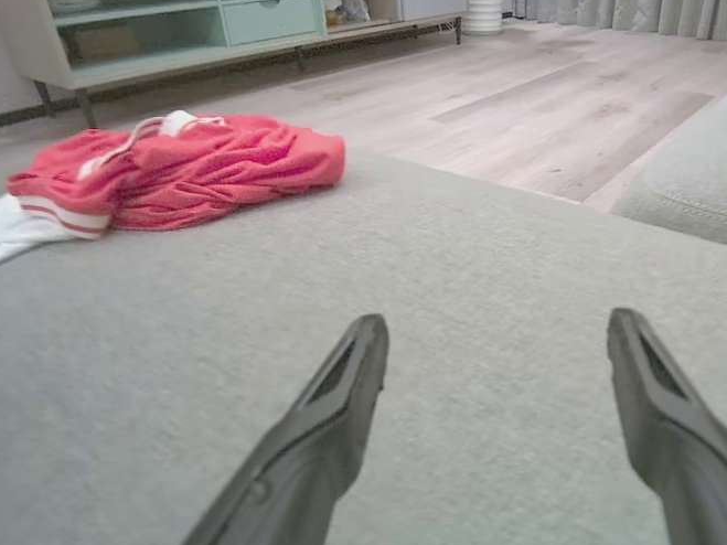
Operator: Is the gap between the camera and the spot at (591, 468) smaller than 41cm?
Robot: Yes.
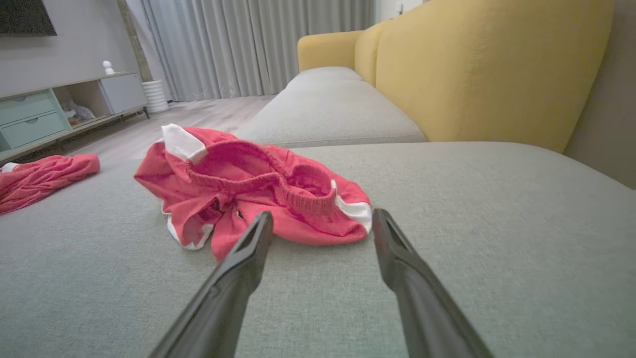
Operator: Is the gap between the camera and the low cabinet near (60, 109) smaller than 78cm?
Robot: No.
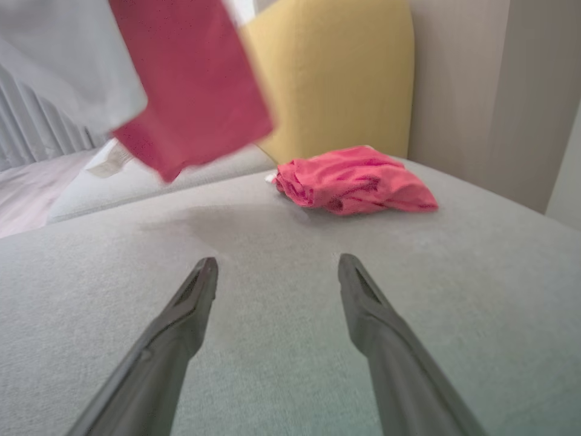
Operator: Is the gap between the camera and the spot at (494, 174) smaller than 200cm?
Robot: Yes.
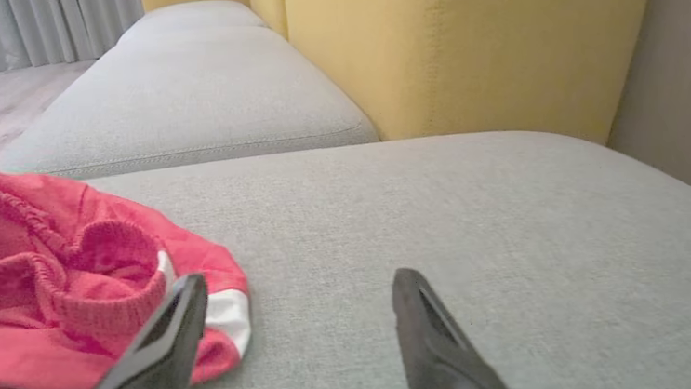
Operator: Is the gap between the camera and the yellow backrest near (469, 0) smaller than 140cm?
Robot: Yes.
